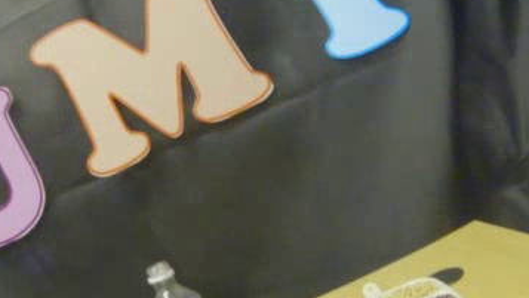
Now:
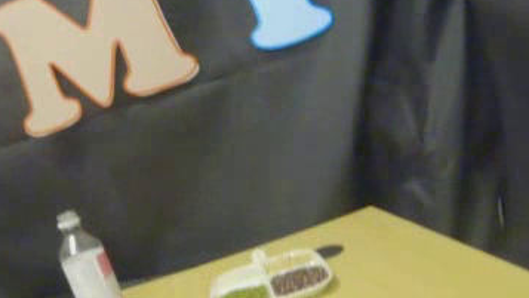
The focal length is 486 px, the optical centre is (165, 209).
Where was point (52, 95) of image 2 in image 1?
[115, 129]
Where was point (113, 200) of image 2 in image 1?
[193, 239]
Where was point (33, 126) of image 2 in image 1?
[97, 165]
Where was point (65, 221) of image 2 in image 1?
[157, 275]
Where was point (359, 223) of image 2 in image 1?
[470, 240]
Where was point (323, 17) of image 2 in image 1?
[399, 18]
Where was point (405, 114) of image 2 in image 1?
[496, 116]
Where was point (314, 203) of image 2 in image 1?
[416, 223]
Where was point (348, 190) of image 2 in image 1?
[450, 205]
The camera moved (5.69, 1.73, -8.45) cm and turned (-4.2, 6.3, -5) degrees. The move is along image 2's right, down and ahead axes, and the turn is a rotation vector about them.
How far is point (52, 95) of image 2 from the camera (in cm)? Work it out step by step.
Match in image 1: (115, 129)
Lens distortion: too large to triangulate
Estimated depth ≈ 93.0 cm
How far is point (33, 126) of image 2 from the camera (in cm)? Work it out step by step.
Match in image 1: (97, 165)
Lens distortion: too large to triangulate
Estimated depth ≈ 94.6 cm
